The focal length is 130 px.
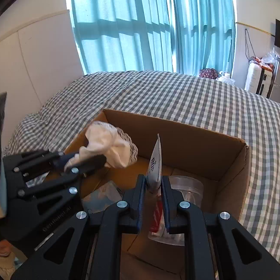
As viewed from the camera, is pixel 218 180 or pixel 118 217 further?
pixel 218 180

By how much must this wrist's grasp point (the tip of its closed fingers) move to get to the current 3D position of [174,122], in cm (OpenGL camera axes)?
(2.7, 6.2, -2.7)

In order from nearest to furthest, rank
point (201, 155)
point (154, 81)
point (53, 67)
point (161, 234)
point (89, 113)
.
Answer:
1. point (161, 234)
2. point (201, 155)
3. point (89, 113)
4. point (154, 81)
5. point (53, 67)

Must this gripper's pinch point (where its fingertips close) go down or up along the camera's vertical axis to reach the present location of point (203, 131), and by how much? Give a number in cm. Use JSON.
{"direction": "up", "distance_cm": 5.1}

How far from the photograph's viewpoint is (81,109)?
43.5 centimetres

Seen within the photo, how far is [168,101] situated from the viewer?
1.127ft

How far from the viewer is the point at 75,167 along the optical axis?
0.126 meters

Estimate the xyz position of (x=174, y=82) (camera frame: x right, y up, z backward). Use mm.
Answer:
(111, 191, -402)

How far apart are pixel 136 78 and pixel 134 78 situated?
0.047m

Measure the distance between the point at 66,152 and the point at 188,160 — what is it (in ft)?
0.589

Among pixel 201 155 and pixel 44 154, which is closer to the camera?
pixel 44 154

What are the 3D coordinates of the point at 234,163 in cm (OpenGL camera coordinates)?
(12.0, -3.0, -13.8)

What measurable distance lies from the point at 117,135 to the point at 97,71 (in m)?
0.931

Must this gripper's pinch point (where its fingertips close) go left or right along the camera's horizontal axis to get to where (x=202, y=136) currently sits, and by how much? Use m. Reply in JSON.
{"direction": "right", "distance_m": 0.059}

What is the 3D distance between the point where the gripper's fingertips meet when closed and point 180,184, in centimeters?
4.4

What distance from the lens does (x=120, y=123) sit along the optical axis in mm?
209

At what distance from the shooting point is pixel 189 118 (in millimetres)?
296

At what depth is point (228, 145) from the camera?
0.130 metres

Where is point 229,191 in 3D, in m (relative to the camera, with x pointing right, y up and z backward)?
(0.103, -0.060, -0.119)

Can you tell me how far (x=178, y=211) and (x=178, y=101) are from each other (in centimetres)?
31.4

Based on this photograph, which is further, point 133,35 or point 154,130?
point 133,35

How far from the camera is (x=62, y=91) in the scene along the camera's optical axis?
0.577 m

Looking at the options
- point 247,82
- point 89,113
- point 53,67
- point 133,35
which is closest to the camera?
point 89,113

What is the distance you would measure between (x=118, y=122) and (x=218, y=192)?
0.194 meters

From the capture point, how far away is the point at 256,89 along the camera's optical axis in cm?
99.5

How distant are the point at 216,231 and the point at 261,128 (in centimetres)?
30.4

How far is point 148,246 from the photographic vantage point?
151 millimetres
